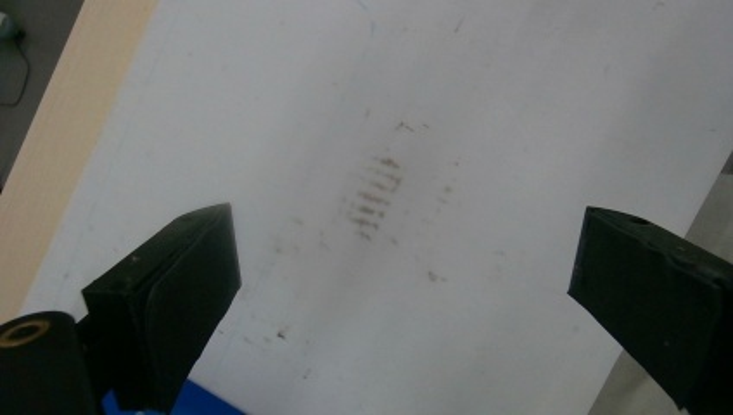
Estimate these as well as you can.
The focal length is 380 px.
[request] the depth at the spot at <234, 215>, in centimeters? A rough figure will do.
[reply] 34 cm, roughly.
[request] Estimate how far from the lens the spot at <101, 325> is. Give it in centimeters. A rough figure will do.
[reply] That's 6 cm.
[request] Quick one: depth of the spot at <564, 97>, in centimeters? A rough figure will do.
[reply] Somewhere near 31 cm.
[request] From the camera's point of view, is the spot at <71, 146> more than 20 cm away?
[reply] yes
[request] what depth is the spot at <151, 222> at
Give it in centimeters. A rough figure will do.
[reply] I'd estimate 35 cm.
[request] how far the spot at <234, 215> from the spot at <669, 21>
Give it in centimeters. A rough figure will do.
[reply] I'd say 40 cm.
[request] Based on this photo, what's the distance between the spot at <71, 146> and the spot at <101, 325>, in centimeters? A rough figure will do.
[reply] Roughly 42 cm.
